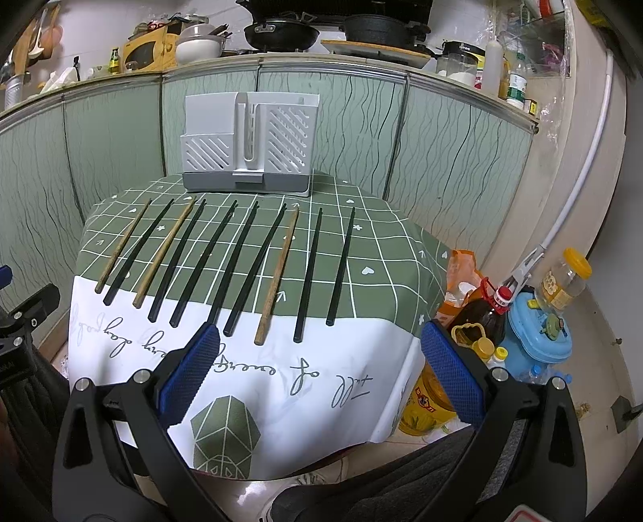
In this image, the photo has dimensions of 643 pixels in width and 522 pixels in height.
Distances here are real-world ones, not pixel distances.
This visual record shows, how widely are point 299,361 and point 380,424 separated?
149 mm

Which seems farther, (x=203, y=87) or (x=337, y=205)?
(x=203, y=87)

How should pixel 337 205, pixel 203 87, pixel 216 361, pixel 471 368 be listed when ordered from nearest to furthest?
pixel 471 368, pixel 216 361, pixel 337 205, pixel 203 87

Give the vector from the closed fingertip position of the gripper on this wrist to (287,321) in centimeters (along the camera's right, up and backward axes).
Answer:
(-3.0, -2.3, -8.8)

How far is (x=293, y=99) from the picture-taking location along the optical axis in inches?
15.40

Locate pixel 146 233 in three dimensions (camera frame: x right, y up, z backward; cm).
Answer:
(-24.9, 3.4, -29.2)

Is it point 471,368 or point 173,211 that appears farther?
point 173,211

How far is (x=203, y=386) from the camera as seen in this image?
5.83 inches

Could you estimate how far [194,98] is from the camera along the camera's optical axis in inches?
12.87

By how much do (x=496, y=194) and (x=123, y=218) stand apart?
956 mm

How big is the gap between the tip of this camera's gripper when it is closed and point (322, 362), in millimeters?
75

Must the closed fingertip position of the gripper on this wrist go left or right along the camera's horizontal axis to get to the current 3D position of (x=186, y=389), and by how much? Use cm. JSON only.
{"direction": "left", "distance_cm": 4.9}

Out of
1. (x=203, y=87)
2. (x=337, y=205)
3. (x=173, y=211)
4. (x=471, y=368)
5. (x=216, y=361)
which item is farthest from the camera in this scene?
(x=203, y=87)

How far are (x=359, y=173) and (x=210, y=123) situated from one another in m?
0.482

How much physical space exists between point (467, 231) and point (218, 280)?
778mm

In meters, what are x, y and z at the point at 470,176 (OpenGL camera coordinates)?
(0.461, 0.242, -0.620)

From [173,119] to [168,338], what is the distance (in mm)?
932

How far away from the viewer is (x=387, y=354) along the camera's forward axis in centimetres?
22.5

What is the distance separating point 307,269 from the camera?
0.911 ft

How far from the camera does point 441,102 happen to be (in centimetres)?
52.4

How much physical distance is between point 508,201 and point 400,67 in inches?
21.22

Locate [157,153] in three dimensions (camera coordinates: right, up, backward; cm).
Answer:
(-67.2, 42.8, -80.5)

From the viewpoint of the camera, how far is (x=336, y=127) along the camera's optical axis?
658mm

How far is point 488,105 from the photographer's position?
48.2 centimetres

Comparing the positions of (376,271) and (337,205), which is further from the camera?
(337,205)

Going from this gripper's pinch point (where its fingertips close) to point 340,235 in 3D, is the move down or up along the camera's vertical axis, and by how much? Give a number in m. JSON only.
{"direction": "up", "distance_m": 0.067}

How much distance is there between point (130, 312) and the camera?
0.188m
